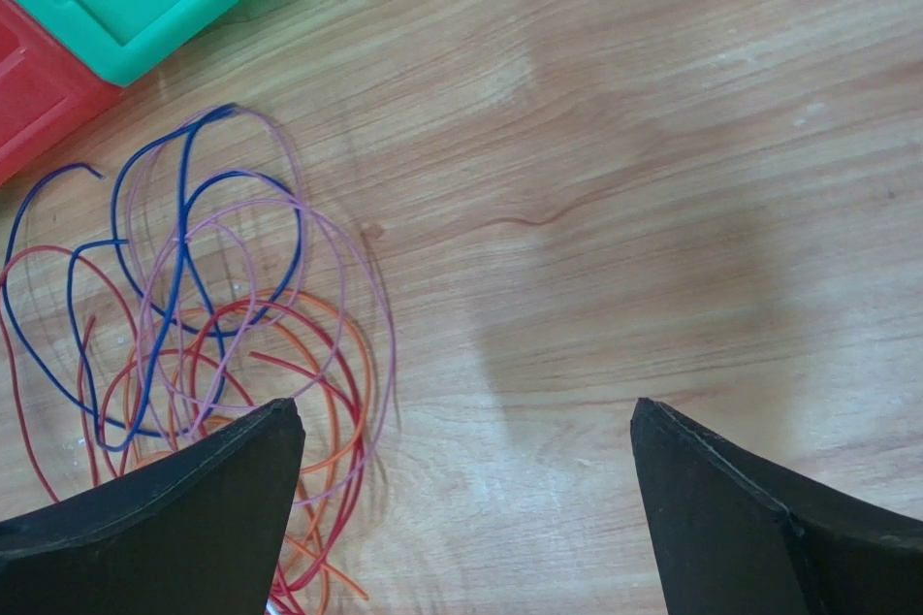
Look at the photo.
Which way should the camera pan to bring the green plastic bin at (119, 32) to the centre of the view, right or left?
Answer: left
Scanning sideways across the image, starting from which edge, left or right, would the green plastic bin at (119, 32) turn up sooner?
Answer: left
